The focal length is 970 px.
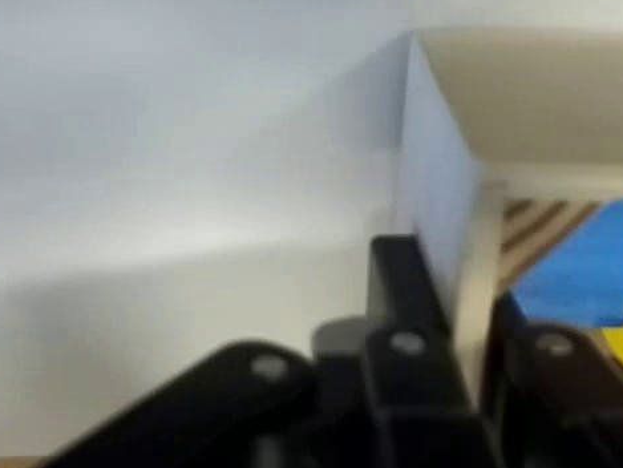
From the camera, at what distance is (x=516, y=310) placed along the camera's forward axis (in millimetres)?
142

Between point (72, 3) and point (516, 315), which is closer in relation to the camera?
point (516, 315)

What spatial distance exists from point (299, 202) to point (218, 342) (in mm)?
38

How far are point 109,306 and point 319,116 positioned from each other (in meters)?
0.062

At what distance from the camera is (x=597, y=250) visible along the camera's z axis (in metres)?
0.189

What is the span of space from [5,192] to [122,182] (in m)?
0.024

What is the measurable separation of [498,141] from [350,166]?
6.6 centimetres

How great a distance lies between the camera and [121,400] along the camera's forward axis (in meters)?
0.221

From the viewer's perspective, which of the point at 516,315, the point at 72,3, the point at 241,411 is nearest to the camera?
the point at 241,411

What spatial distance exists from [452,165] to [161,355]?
98mm

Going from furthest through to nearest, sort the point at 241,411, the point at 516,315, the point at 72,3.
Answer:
the point at 72,3 → the point at 516,315 → the point at 241,411

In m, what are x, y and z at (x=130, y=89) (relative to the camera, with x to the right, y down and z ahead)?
(-0.036, -0.028, 0.189)

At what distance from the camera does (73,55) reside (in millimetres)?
185

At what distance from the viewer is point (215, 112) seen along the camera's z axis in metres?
0.192

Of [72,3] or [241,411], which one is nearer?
[241,411]

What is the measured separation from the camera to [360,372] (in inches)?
5.13

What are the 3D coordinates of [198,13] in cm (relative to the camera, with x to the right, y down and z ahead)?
(-2.2, -4.2, 18.3)

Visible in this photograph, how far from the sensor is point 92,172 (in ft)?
0.643

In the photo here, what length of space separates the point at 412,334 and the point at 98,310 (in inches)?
3.94

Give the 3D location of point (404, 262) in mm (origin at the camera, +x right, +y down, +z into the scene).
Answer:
(15, 4, 157)

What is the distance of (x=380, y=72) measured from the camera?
0.627 feet

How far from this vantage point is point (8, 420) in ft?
0.728
